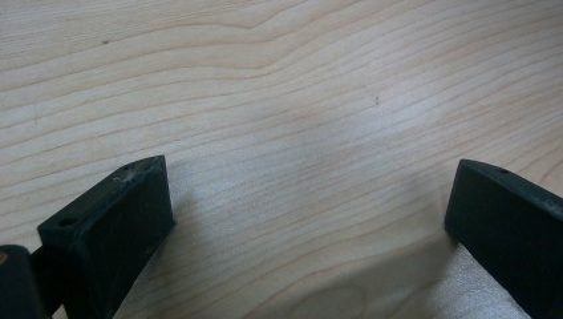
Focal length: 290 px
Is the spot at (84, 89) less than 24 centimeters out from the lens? Yes.
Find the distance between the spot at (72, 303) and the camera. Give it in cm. 5.8 centimeters.
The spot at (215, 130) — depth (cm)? 11.1 centimeters.
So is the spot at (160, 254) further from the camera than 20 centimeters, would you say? No.
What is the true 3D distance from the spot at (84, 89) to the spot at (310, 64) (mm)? 96 millimeters.
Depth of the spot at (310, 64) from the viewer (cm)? 12.5 centimeters.
